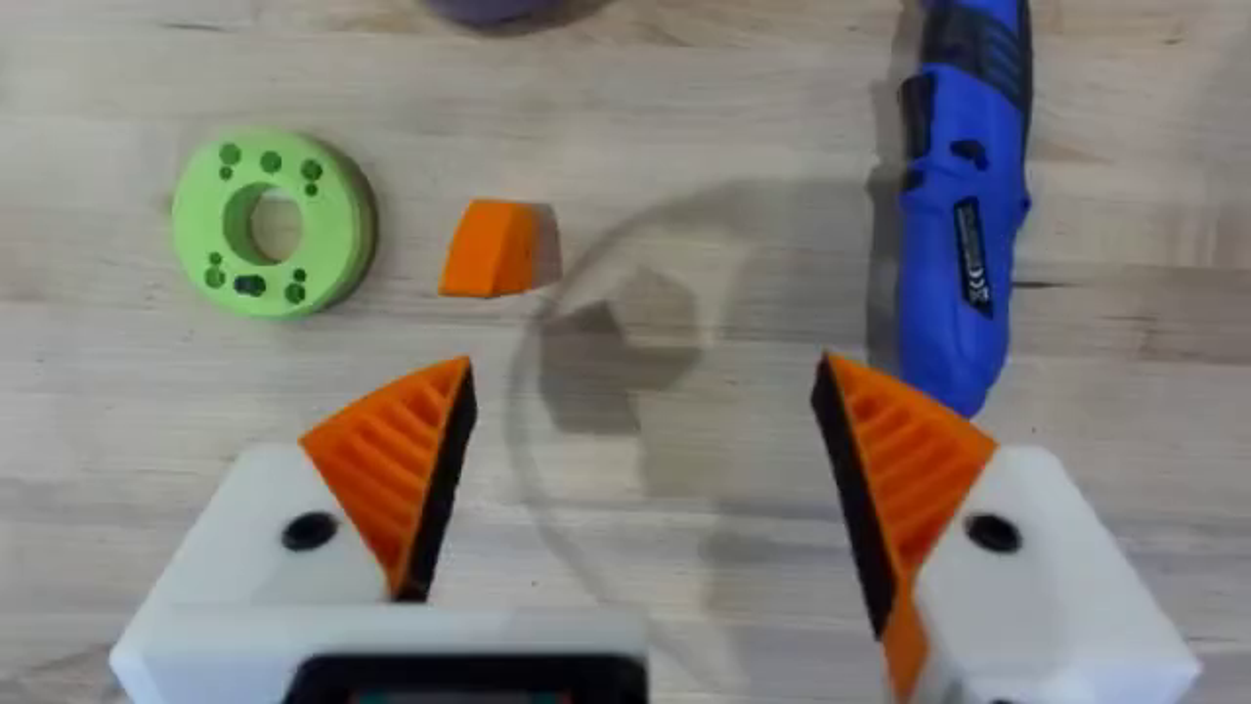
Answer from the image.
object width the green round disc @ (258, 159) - 9.1 cm.
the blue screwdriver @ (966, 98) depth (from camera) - 30.2 cm.
